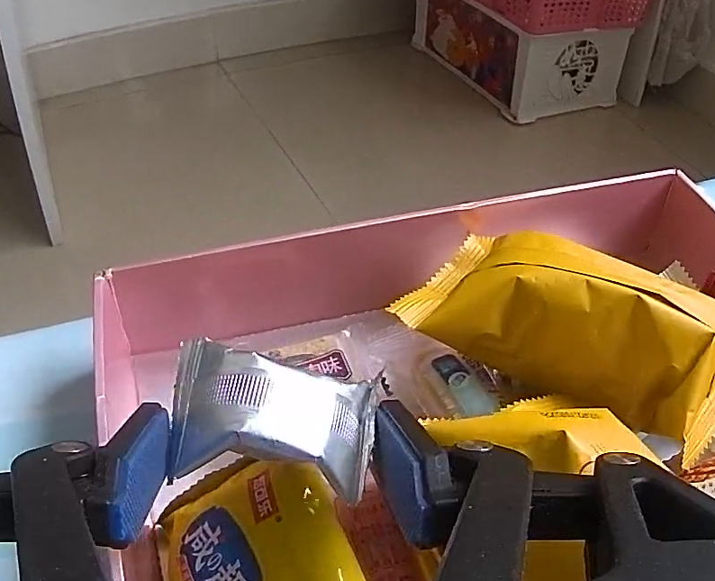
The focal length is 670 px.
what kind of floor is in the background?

Beige tiled floor

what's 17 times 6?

17 times 6 is 102.

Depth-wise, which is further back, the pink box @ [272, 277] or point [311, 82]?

Point [311, 82].

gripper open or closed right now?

Partly open, closed around a packet

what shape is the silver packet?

It's a puffy, pillow-like packet with crimped ends.

